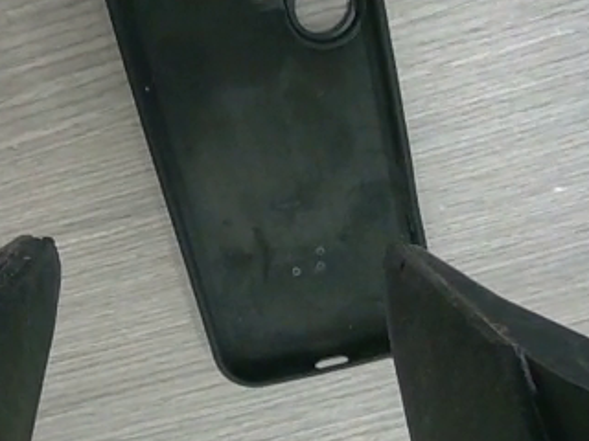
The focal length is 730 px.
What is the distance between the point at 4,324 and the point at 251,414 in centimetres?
16.8

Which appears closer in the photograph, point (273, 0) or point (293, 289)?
point (273, 0)

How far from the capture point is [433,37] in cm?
21.8

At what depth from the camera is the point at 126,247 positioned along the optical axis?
0.23 metres

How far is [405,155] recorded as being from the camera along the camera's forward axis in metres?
0.23

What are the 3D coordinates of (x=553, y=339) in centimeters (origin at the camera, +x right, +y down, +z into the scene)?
(3.3, 1.5, 9.5)

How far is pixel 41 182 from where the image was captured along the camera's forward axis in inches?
8.70

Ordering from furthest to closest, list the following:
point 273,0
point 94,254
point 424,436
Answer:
point 94,254, point 273,0, point 424,436

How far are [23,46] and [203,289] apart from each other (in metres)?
0.10

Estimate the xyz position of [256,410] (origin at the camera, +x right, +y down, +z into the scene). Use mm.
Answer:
(-14, 68, 266)

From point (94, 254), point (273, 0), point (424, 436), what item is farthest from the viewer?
point (94, 254)

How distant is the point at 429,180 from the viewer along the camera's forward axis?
0.24 m

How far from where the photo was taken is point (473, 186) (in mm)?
240

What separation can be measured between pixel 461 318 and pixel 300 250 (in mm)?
137

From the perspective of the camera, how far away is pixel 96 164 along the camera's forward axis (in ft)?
0.72

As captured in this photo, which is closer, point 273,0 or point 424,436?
point 424,436

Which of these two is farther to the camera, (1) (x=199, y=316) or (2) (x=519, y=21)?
(1) (x=199, y=316)

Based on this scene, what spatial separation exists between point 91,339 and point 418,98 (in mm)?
135

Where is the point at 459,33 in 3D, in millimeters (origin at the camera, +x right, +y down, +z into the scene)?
(49, -56, 218)

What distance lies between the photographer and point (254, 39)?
0.21 metres

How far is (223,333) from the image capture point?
0.815 ft
